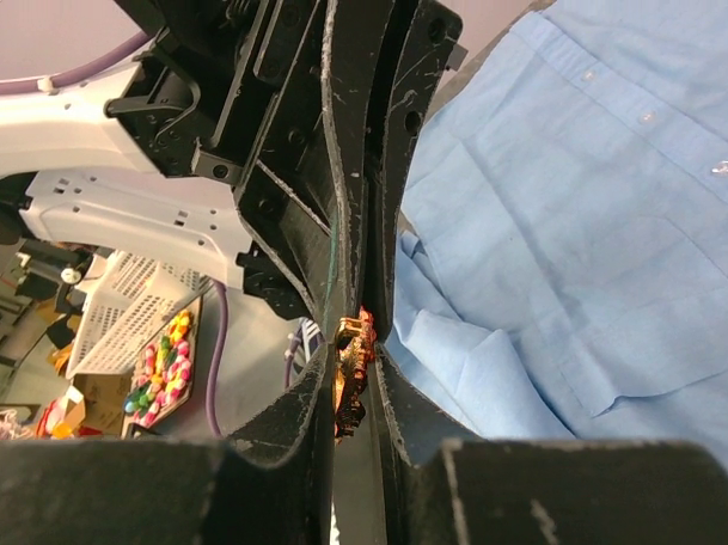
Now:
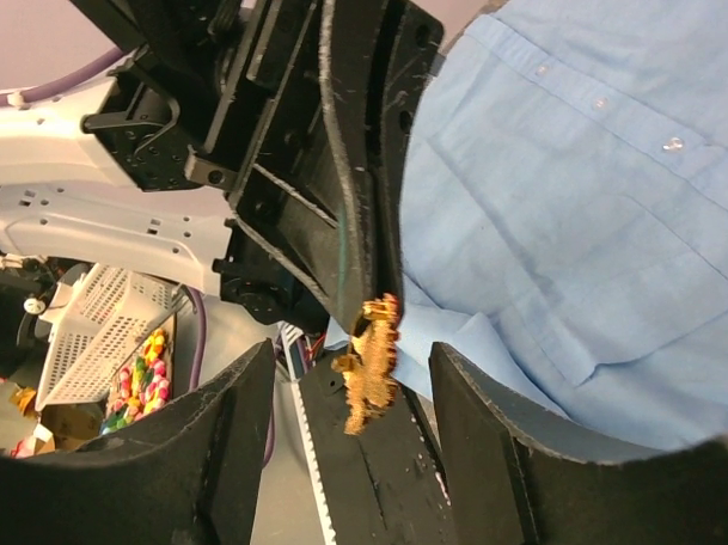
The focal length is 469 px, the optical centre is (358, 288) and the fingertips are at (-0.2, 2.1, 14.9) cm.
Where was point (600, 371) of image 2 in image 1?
[620, 403]
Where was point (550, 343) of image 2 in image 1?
[571, 368]
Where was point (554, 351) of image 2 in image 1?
[574, 377]
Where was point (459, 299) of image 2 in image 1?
[481, 312]
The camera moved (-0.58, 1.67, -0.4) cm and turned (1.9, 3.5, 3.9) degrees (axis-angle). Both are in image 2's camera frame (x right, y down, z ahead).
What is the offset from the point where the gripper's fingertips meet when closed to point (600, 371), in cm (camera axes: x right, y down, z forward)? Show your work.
Same point in image 1: (620, 403)
Lens distortion: small
Without the rotation = (620, 403) rotated by (-1.9, -3.5, -3.9) degrees = (593, 399)
Parallax in y = 399 - 371 = 28 px
Pixels from centre = 399 - 288 = 111 px
Depth = (focal length * move down - pixels from centre * move ahead) / parallax = (469 * 1.67 - 111 * (-0.4)) / 28 = (783.23 - (-44.4)) / 28 = 827.63 / 28 = 29.6 cm
Right of the camera ~ 15.5 cm
Down from the camera ~ 5.3 cm
From the fingertips = (right, down, depth) - fingertips = (15.5, 5.3, 29.6) - (-0.2, 2.1, 14.9) = (15.7, 3.2, 14.7) cm
Is that point where the fingertips would close? no
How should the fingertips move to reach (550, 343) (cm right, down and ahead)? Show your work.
Same point in image 1: (571, 368)
Lens distortion: small
Without the rotation = (571, 368) rotated by (-1.9, -3.5, -3.9) degrees = (544, 368)
Parallax in y = 368 - 343 = 25 px
Pixels from centre = 368 - 288 = 80 px
Depth = (focal length * move down - pixels from centre * move ahead) / parallax = (469 * 1.67 - 80 * (-0.4)) / 25 = (783.23 - (-32)) / 25 = 815.23 / 25 = 32.6 cm
Right of the camera = (x - centre x) * depth / focal length = (550 - 358) * 32.6 / 469 = 13.3 cm
Down from the camera = (y - centre y) * depth / focal length = (343 - 288) * 32.6 / 469 = 3.8 cm
From the fingertips = (right, down, depth) - fingertips = (13.3, 3.8, 32.6) - (-0.2, 2.1, 14.9) = (13.5, 1.7, 17.7) cm
Is that point where the fingertips would close? no
